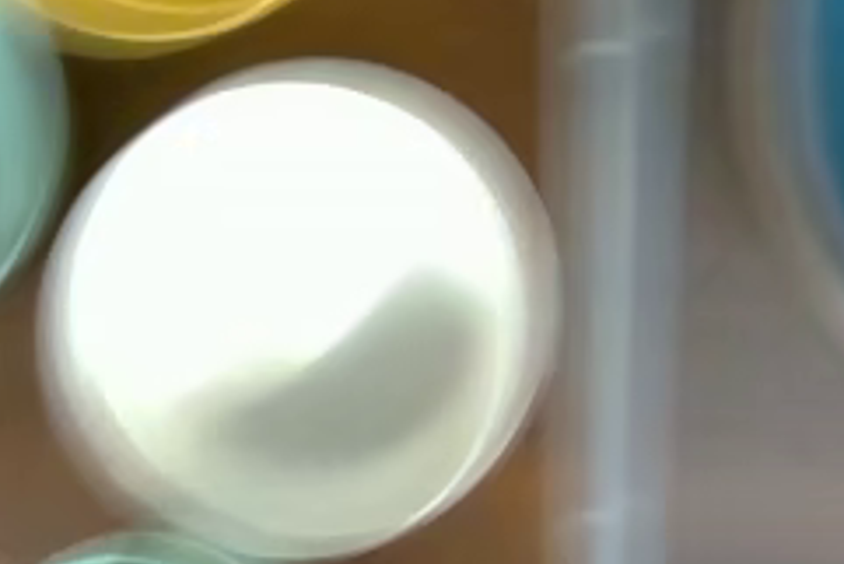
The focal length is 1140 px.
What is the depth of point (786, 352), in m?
0.324
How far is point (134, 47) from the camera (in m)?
0.327
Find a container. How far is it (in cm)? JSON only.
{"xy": [295, 313], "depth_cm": 32.7}
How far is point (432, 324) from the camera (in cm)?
32.6
